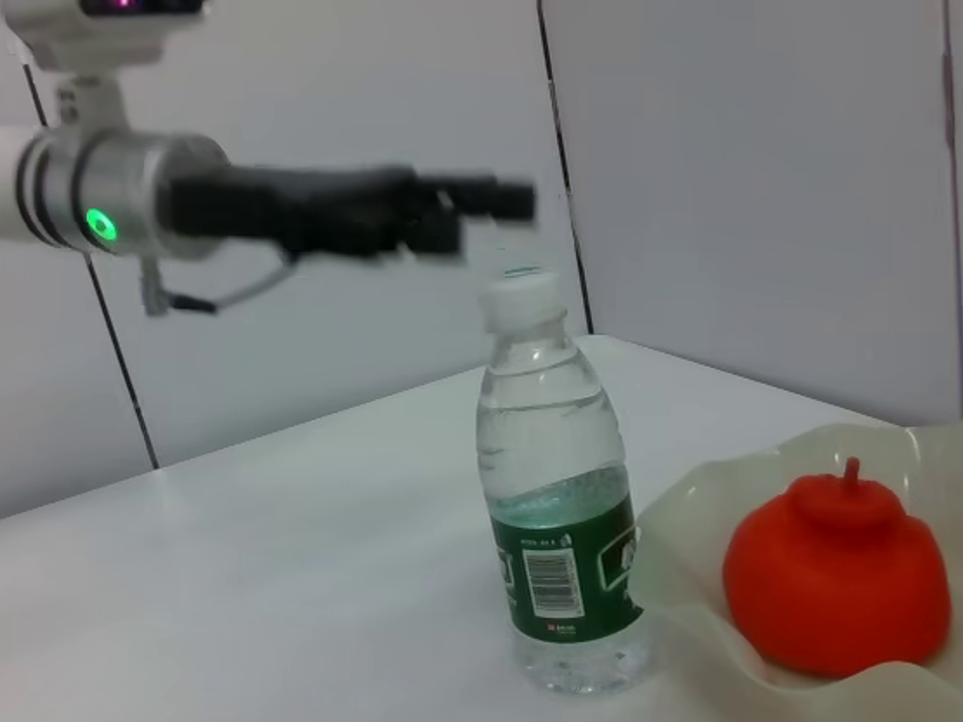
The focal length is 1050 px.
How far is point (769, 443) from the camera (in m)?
0.65
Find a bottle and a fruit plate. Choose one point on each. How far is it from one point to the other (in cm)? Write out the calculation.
Bottle: pixel (554, 478), depth: about 42.1 cm
Fruit plate: pixel (897, 707), depth: about 34.5 cm
Offset in the image plane: about 12.4 cm
Depth offset = 42.1 - 34.5 = 7.6 cm
Total distance = sqrt(offset in the image plane^2 + depth offset^2) = sqrt(12.4^2 + 7.6^2) = 14.5 cm
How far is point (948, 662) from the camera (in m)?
0.41
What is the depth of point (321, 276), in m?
0.88
